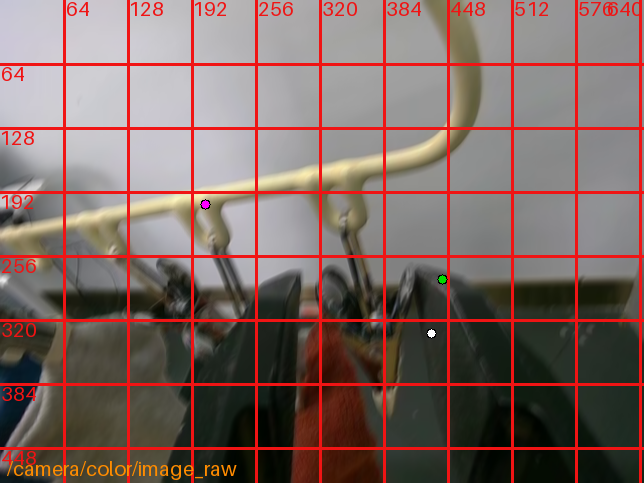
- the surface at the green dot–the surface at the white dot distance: 1.3cm
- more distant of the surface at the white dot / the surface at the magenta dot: the surface at the magenta dot
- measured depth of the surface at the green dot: 9.2cm
